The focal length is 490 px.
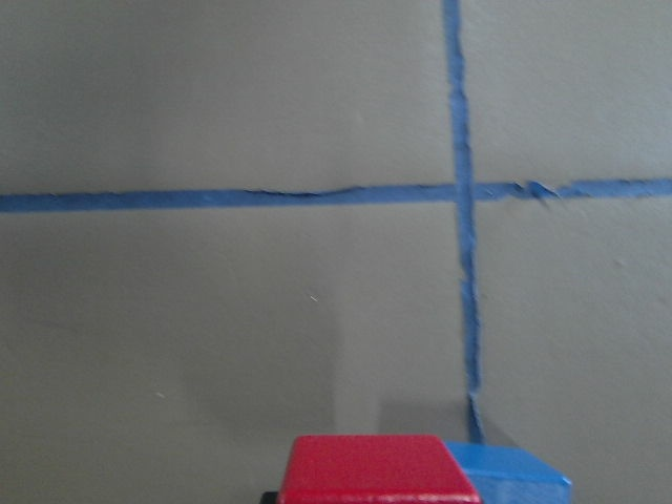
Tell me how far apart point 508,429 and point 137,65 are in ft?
0.905

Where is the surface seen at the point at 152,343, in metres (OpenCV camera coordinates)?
(-0.093, 0.045, 0.248)

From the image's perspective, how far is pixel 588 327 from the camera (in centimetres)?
25.5

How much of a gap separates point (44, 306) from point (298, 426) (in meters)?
0.143

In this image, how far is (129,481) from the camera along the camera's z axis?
238 mm

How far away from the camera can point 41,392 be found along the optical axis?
9.55 inches

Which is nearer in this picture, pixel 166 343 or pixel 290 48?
pixel 166 343

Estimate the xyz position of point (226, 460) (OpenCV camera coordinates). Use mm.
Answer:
(-54, 102, 241)

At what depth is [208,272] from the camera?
253 mm

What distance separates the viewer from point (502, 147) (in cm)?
26.7

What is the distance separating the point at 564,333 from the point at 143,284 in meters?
0.220

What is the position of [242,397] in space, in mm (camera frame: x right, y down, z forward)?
(-47, 72, 245)

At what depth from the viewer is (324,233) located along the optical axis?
10.16 inches

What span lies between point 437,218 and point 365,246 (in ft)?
0.135

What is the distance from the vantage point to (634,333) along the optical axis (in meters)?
0.256

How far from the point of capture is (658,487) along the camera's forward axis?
0.804 ft

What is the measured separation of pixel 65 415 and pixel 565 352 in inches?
10.04

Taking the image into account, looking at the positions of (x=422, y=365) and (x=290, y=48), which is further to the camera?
(x=290, y=48)

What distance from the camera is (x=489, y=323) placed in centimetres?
25.4

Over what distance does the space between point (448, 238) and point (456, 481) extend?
14.4cm
